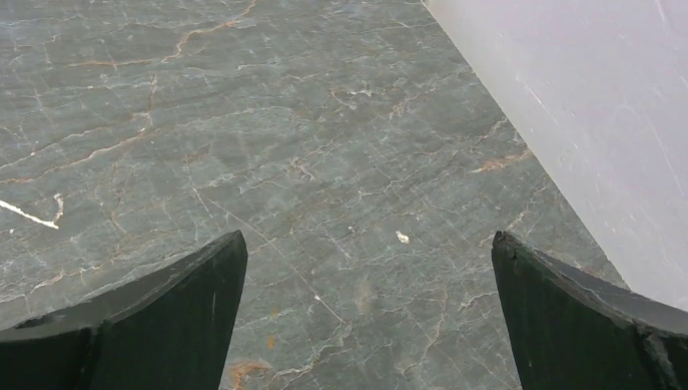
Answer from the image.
Next, the distance between the spot at (x=359, y=83) and the spot at (x=561, y=303). Answer in centimeters. A rough figure will do.
=> 32 centimeters
If I drew a straight line from the spot at (x=537, y=293) to the spot at (x=468, y=189), how long would it be in centimeters? A rough figure will do.
=> 22 centimeters
Which is closest to the camera between the spot at (x=561, y=303) and the spot at (x=468, y=189)?
=> the spot at (x=561, y=303)
What's the depth of the spot at (x=359, y=83) in this frame in centimeters? A rough figure will do.
=> 38 centimeters
What's the distance from my viewpoint to the spot at (x=537, y=293) in centimeters? A rough figure will do.
=> 11 centimeters
